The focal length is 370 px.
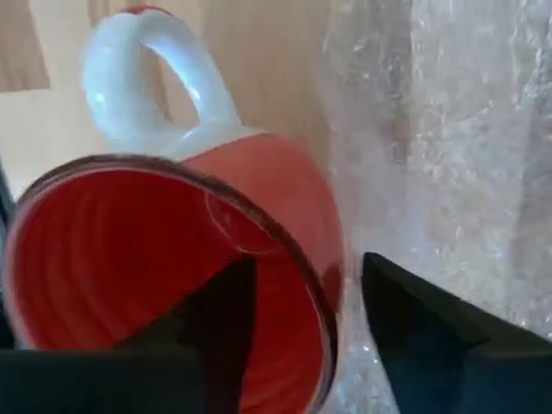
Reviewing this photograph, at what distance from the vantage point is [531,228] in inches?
6.31

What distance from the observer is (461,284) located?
0.172 metres

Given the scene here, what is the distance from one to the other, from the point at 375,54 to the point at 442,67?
0.027 m

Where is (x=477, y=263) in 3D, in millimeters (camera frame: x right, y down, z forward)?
(92, 26, 169)

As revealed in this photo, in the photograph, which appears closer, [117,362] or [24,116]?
[117,362]

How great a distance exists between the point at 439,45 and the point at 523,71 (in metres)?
0.033

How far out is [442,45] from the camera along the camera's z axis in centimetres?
14.4

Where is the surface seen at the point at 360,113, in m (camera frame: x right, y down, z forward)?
(0.036, -0.040, 0.159)

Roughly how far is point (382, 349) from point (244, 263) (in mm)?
39

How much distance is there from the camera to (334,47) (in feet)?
0.503

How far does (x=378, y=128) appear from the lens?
16.0 centimetres

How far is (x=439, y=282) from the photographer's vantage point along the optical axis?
0.173 metres

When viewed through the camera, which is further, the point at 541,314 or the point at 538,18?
the point at 541,314

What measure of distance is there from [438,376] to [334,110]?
12.0 cm

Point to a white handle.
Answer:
(146, 81)

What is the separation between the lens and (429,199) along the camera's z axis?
0.164 meters

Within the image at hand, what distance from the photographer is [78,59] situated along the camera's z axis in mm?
179

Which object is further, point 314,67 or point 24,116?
point 24,116
